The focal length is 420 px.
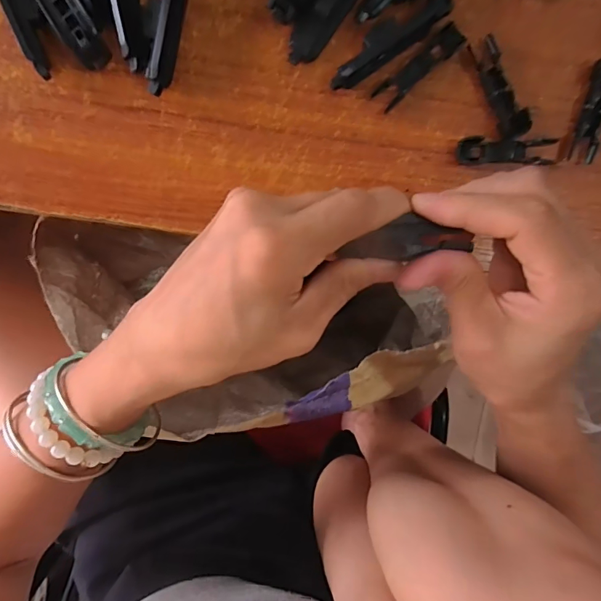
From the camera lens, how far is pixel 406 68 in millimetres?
234

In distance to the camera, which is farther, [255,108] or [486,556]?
[255,108]

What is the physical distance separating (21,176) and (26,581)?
0.763ft

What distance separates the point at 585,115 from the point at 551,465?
0.20 meters

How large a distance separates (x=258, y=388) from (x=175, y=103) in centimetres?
23.7

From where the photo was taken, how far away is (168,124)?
23.9 centimetres

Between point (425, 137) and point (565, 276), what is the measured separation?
0.418 feet

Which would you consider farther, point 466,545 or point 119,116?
point 119,116

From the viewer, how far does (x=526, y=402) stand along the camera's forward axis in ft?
0.65

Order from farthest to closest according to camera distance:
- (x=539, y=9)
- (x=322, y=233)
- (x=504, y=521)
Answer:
1. (x=539, y=9)
2. (x=504, y=521)
3. (x=322, y=233)

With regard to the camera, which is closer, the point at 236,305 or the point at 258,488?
the point at 236,305

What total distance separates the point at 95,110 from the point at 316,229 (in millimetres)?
171

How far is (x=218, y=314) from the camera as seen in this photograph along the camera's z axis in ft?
0.50

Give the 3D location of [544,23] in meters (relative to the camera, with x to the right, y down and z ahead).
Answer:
(0.136, -0.154, 0.236)

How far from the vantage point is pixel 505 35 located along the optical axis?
0.24 metres

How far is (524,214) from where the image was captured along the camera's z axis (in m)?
0.15

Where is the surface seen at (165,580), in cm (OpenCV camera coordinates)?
(-9.5, 19.8, 29.9)

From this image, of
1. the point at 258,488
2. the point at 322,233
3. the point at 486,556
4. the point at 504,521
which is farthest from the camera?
the point at 258,488

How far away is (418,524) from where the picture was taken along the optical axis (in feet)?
0.68

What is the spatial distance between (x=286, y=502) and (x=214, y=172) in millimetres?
282

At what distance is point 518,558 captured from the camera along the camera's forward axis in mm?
173

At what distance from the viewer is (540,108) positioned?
0.795ft

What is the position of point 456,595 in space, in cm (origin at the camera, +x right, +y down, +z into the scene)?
(6.2, 11.7, 16.8)
